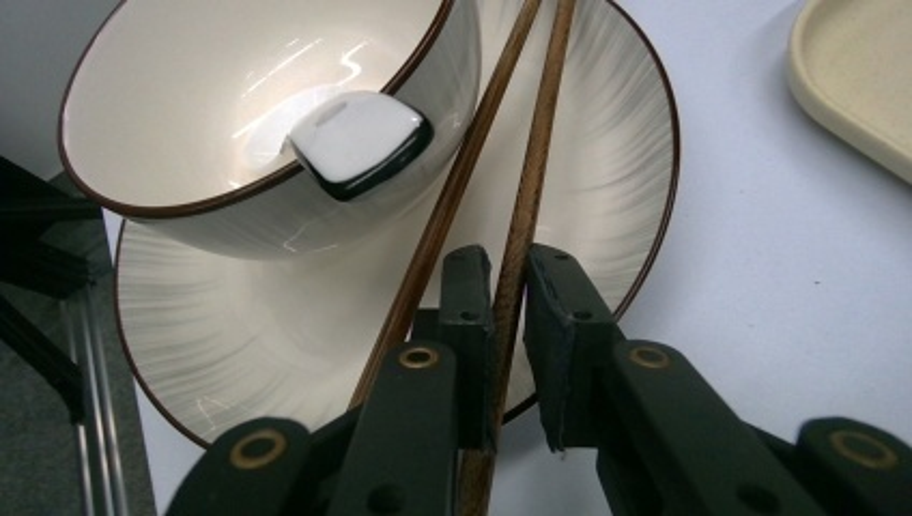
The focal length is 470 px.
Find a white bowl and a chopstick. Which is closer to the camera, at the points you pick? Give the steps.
White bowl: at (198, 80), depth ≈ 15.3 cm
Chopstick: at (476, 471), depth ≈ 8.3 cm
Compare the depths: 8.3 < 15.3
Closer to the camera: chopstick
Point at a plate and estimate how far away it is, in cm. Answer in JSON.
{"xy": [248, 334], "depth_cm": 15.6}
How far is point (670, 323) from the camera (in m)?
0.129
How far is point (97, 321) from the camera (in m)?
1.094
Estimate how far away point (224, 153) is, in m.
0.157
